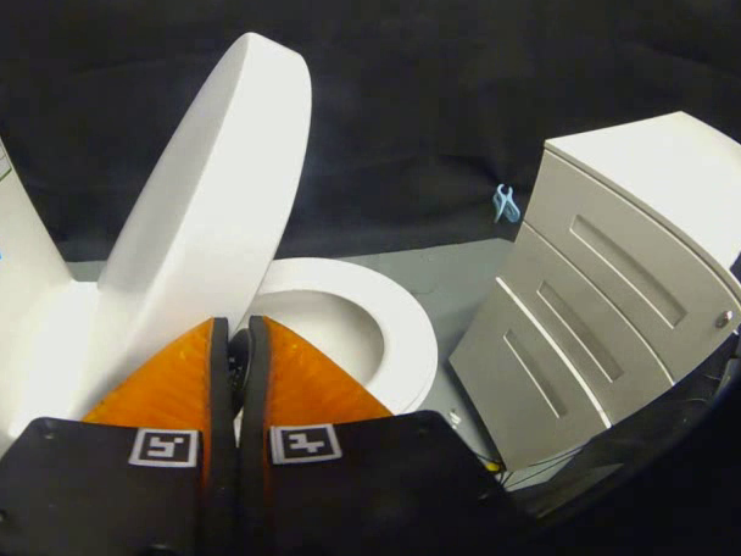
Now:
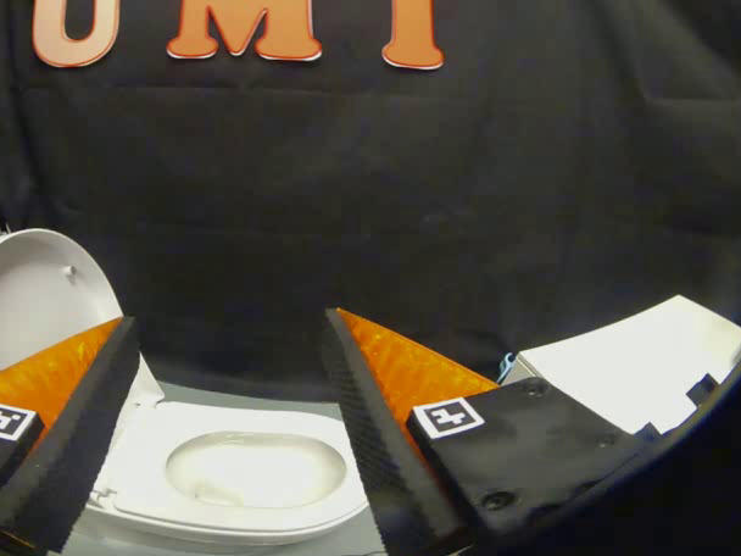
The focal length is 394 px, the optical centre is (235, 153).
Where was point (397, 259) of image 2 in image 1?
[360, 73]
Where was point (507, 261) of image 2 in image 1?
[478, 75]
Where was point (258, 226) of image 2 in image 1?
[199, 53]
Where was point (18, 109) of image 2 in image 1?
out of view
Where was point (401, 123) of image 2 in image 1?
out of view
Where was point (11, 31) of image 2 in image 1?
out of view
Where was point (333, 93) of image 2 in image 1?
out of view
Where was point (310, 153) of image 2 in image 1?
out of view
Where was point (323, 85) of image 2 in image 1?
out of view
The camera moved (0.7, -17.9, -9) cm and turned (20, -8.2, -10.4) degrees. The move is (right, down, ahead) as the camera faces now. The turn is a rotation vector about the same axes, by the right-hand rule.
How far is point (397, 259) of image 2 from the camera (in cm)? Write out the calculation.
Same point in image 1: (360, 73)
Lens distortion: too large to triangulate
Estimated depth ≈ 103.9 cm
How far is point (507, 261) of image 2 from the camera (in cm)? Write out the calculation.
Same point in image 1: (478, 75)
Lens distortion: too large to triangulate
Estimated depth ≈ 95.6 cm
